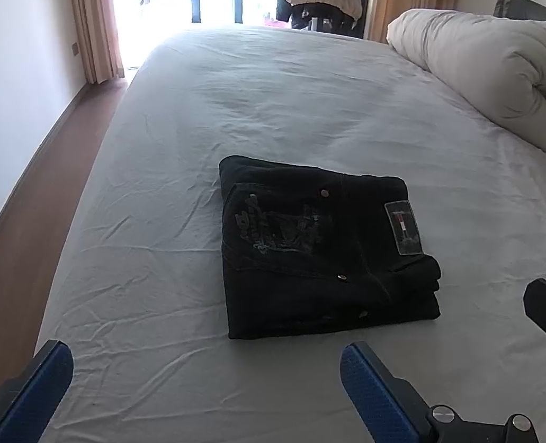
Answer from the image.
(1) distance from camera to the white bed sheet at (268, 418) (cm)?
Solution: Approximately 21.4 cm.
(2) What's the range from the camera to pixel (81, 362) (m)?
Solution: Approximately 0.210 m.
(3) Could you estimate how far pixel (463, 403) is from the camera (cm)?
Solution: Approximately 24.5 cm.
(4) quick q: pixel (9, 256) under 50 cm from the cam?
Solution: No.
